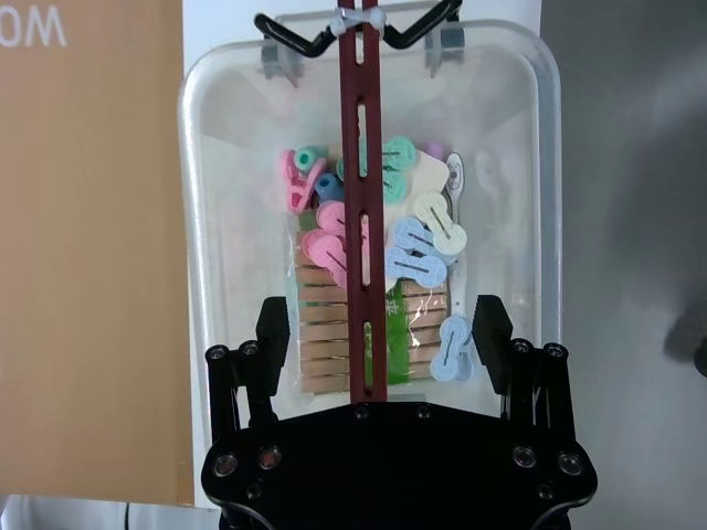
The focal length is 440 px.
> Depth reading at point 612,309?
106.3 cm
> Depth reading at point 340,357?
34.1 cm
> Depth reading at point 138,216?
43.4 cm
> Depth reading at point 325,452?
11.1 cm
